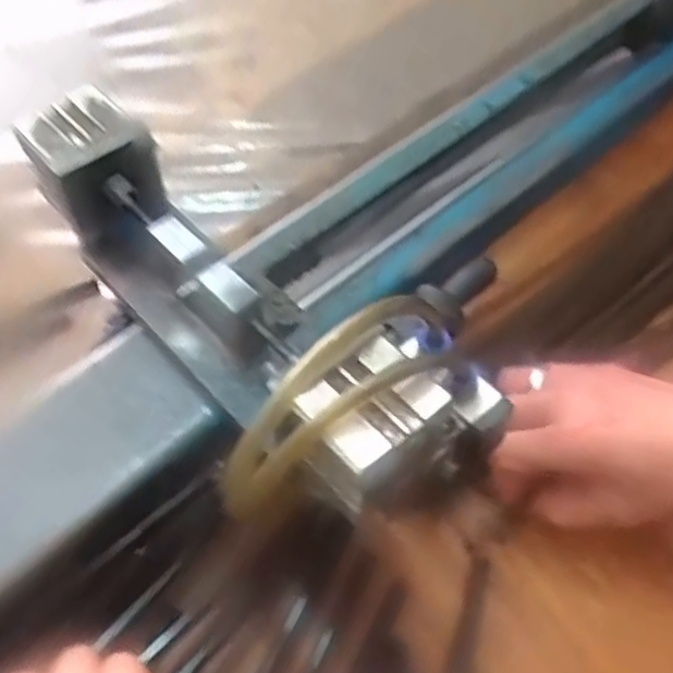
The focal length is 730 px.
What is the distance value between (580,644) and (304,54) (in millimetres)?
562

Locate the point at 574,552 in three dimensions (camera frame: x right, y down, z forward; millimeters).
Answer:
(133, 120, 409)

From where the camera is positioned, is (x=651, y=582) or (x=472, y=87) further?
(x=472, y=87)

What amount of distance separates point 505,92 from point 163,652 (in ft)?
1.345

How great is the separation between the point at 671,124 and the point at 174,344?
434 mm

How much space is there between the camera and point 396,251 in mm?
439

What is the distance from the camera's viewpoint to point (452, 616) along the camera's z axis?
0.392 m

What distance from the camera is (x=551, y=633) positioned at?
0.389 metres

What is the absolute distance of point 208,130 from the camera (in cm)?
62.2

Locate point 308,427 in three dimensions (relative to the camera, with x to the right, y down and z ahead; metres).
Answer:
(-0.011, 0.034, 0.277)

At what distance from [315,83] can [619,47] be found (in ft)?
0.900

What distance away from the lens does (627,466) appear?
0.364m

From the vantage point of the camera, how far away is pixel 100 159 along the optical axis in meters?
0.380

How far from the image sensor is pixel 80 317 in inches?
19.87

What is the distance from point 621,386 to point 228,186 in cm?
34.4

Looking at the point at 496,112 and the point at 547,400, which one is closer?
the point at 547,400

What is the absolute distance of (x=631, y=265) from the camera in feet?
1.895

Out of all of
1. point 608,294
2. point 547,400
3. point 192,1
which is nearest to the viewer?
point 547,400

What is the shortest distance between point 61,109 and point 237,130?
9.29 inches

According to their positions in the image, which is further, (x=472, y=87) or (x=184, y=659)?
(x=472, y=87)

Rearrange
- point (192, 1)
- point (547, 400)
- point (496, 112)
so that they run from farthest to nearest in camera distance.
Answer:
1. point (192, 1)
2. point (496, 112)
3. point (547, 400)

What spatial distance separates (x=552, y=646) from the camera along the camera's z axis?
386 mm

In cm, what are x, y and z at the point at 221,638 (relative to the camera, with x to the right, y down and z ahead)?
(-6.0, 15.8, 38.5)
